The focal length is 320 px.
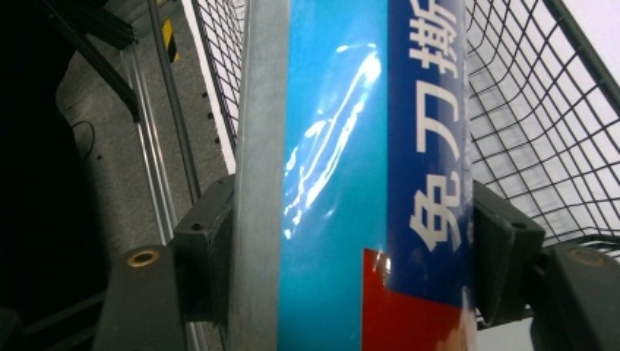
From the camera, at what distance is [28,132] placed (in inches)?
39.51

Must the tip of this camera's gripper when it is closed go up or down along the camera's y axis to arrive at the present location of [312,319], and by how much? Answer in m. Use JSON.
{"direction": "down", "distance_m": 0.019}

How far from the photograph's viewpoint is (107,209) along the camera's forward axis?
45.38 inches

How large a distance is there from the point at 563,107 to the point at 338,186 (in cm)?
18.0

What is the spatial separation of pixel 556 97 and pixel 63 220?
1.19 metres

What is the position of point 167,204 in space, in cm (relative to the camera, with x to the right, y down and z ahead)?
(-47.0, 9.3, 104.1)

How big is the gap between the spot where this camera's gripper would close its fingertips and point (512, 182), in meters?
0.13

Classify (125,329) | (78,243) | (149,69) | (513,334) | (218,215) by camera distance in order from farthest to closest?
(149,69), (78,243), (513,334), (218,215), (125,329)

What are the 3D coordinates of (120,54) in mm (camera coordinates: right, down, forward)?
(-752, -480, 1249)

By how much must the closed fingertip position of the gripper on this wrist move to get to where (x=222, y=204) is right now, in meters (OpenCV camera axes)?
(-0.032, 0.000, -0.033)

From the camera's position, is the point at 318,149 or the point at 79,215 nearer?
the point at 318,149

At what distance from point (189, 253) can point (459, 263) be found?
0.06 meters

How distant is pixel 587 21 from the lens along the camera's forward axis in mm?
177

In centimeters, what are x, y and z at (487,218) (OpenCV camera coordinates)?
(4.2, 1.0, 7.5)

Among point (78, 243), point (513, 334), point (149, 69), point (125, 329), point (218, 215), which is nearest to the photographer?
point (125, 329)

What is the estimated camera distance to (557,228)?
0.17 m

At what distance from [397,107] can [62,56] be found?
1517 mm

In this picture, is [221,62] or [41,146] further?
[41,146]

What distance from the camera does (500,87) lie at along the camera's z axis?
18.9cm

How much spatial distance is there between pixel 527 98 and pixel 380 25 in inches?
6.32

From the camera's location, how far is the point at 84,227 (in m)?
1.00

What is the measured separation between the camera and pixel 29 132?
1007 millimetres

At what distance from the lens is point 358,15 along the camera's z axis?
6.4 centimetres

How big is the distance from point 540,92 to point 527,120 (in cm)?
1.7

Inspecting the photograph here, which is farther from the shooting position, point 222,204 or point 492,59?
point 492,59

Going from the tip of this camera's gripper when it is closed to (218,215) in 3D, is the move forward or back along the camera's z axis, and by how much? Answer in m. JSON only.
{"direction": "back", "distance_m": 0.038}

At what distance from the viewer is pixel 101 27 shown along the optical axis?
1.18 meters
